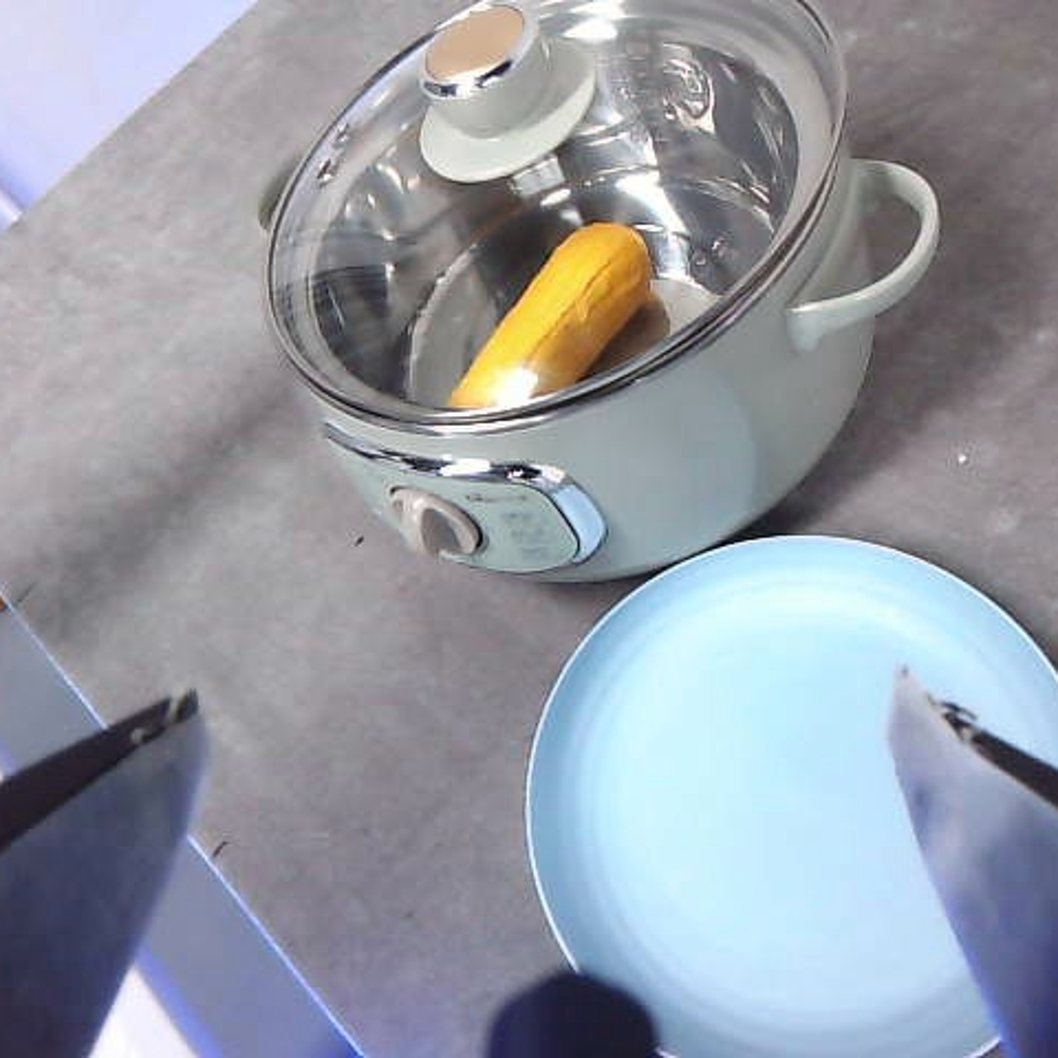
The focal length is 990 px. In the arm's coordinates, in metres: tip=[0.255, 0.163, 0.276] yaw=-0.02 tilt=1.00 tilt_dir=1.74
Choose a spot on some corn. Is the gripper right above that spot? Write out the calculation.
Corn: at (556, 318)
Spot straight below the gripper: (759, 1022)
Error right in the image ≈ -0.047 m
Error up in the image ≈ 0.259 m
Image right, in the arm's axes = (cos(yaw), sin(yaw)) = (cos(-0.02), sin(-0.02)) = (1.000, -0.020)
Image up, in the arm's axes = (-sin(yaw), cos(yaw)) = (0.020, 1.000)
Move = error right · image right + error up · image up = -0.047 · (1.000, -0.020) + 0.259 · (0.020, 1.000) = (-0.042, 0.260) m
Target = tip + move = (0.255, 0.163) + (-0.042, 0.260) = (0.213, 0.423) m
Distance to move = √((-0.042)² + 0.260²) = 0.263 m
Lined up (within 0.02 m)? 0.263 ≥ 0.02, so no
